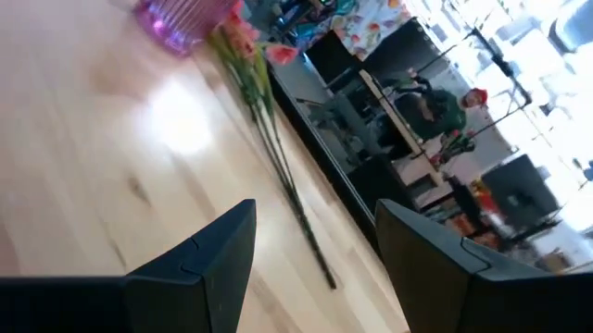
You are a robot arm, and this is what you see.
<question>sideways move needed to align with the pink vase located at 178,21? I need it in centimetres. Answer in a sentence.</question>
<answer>To be in line with the pink vase located at 178,21, the fingertips should slide 11.4 centimetres left.</answer>
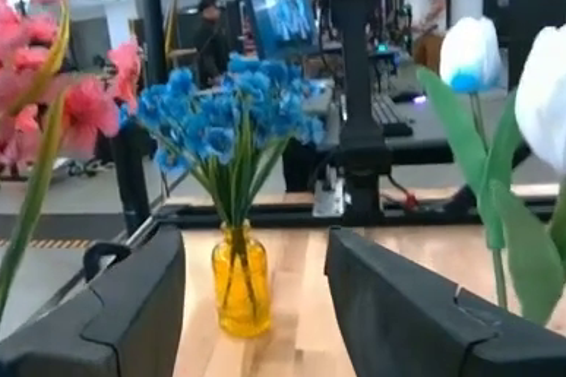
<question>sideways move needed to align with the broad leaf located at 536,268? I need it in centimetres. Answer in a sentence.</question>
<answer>To be in line with the broad leaf located at 536,268, the fingertips should slide 10.4 centimetres right.</answer>
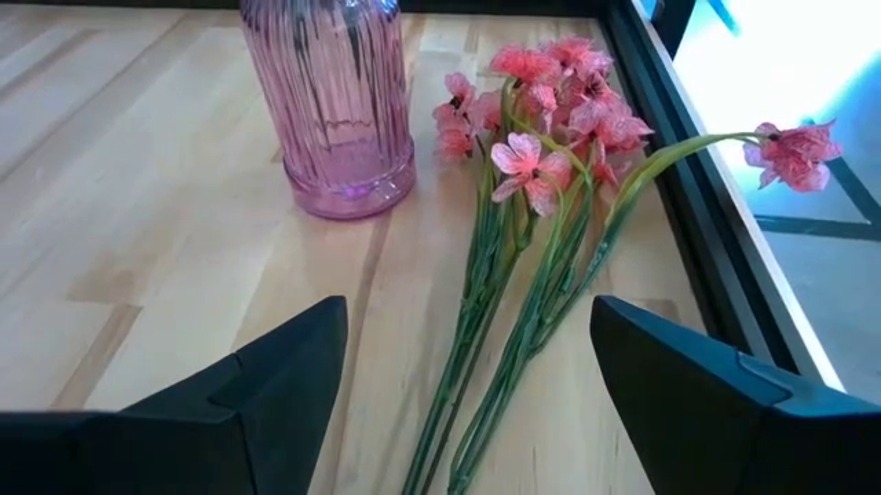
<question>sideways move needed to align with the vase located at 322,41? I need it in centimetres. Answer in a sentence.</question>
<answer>To be in line with the vase located at 322,41, the fingertips should slide 5.2 centimetres left.</answer>
